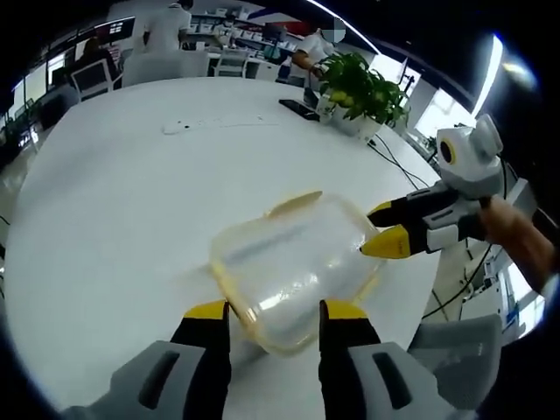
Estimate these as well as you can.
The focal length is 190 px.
Input: Please compare the white round table near <131, 192> and the green plant near <360, 87> and say which is nearer to the camera. Tell me briefly.
Output: Closer: the white round table
Input: The dark phone near <298, 109> is how far from the camera? Tell me briefly.
Output: 59.2 centimeters from the camera.
Input: Estimate the camera's range to the point at <143, 322>. Tell me briefly.
Output: I'd say 12.3 centimeters.
Input: Now determine: the point at <226, 218> or the point at <220, 154>, which is farther from the camera? Tell me briefly.
Output: The point at <220, 154> is more distant.
Input: Quick one: depth of the point at <215, 315>? Tell me briefly.
Output: Maybe 8.5 centimeters.
Input: Looking at this photo, what's the depth of the point at <147, 138>? Tell me briefly.
Output: 27.9 centimeters from the camera.
